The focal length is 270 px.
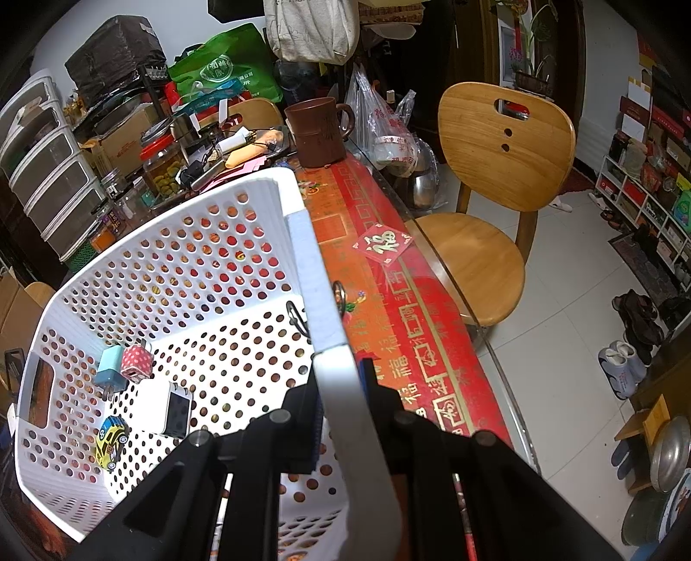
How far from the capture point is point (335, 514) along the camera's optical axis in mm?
126

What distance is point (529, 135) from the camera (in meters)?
0.464

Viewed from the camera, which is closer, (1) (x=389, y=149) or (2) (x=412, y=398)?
(2) (x=412, y=398)

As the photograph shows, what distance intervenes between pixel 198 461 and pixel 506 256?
845 mm

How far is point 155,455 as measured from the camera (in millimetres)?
162

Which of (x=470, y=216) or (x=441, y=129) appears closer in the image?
(x=441, y=129)

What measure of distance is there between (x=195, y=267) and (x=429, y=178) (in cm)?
80.0

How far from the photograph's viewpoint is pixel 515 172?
22.08 inches

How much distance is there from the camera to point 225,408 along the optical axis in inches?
7.40

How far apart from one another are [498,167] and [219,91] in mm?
985

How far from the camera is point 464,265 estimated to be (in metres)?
0.697

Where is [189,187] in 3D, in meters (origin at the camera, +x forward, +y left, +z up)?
(0.444, 0.310, 0.222)

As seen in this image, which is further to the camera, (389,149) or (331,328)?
(389,149)

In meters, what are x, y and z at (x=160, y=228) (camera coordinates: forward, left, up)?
(0.165, 0.140, 0.053)

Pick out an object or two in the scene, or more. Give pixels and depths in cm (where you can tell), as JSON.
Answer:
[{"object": "white perforated basket", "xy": [172, 268], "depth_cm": 19.5}, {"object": "toy car", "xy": [111, 439]}]

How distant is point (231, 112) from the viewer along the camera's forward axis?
75.3cm

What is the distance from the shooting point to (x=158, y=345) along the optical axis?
0.779 ft

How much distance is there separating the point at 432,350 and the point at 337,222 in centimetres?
19.7
